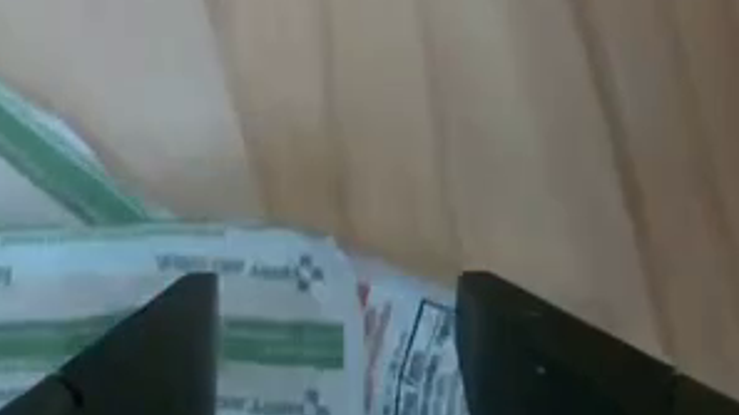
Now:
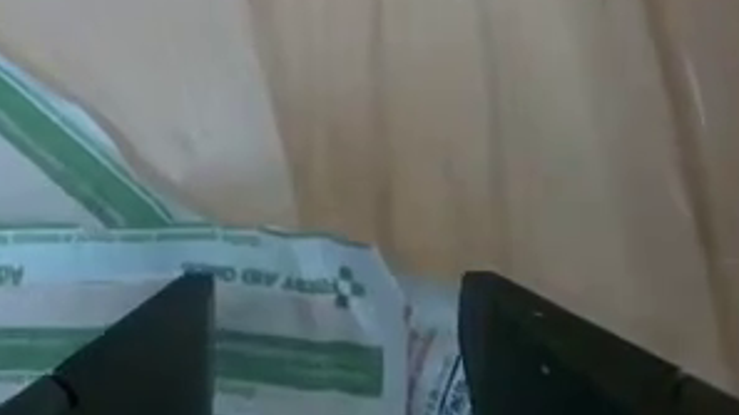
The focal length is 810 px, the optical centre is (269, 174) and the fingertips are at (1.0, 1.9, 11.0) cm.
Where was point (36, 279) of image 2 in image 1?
[24, 277]
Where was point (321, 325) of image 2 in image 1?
[285, 307]
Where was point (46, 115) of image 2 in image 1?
[26, 125]
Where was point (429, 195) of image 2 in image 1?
[378, 183]
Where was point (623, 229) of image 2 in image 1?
[560, 211]
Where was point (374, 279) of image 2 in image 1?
[331, 263]
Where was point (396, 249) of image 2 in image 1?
[351, 235]
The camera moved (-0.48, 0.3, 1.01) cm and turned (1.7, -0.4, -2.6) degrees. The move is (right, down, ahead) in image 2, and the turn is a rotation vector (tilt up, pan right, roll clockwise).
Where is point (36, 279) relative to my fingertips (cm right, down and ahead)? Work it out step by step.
Same point in image 1: (24, 277)
Lens distortion: small
With the camera's turn undone = (24, 277) rotated by (-1.7, 0.4, 2.6) degrees = (24, 290)
Disparity in x = 24 - 36 = -12 px
Pixels from centre = 24 - 269 = -245 px
Depth = (focal length * move right - pixels from centre * move ahead) / disparity = (810 * (-0.48) - (-245) * 1.01) / (-12) = (-388.8 - (-247.45)) / (-12) = -141.35 / (-12) = 11.8 cm
Right of the camera = (x - centre x) * depth / focal length = (36 - 269) * 11.8 / 810 = -3.4 cm
Down from the camera = (y - centre y) * depth / focal length = (279 - 174) * 11.8 / 810 = 1.5 cm
Offset = (right, down, depth) - fingertips = (-3.4, 1.5, 11.8) - (1.0, 1.9, 11.0) = (-4.4, -0.4, 0.8) cm
Between the fingers? maybe
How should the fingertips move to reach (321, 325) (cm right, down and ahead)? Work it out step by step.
Same point in image 1: (285, 307)
Lens distortion: small
With the camera's turn undone = (285, 307) rotated by (-1.7, 0.4, 2.6) degrees = (284, 333)
Disparity in x = 284 - 321 = -37 px
Pixels from centre = 284 - 269 = 15 px
Depth = (focal length * move right - pixels from centre * move ahead) / disparity = (810 * (-0.48) - 15 * 1.01) / (-37) = (-388.8 - 15.15) / (-37) = -403.95 / (-37) = 10.9 cm
Right of the camera = (x - centre x) * depth / focal length = (321 - 269) * 10.9 / 810 = 0.7 cm
Down from the camera = (y - centre y) * depth / focal length = (325 - 174) * 10.9 / 810 = 2.0 cm
Offset = (right, down, depth) - fingertips = (0.7, 2.0, 10.9) - (1.0, 1.9, 11.0) = (-0.3, 0.1, -0.1) cm
Between the fingers? yes
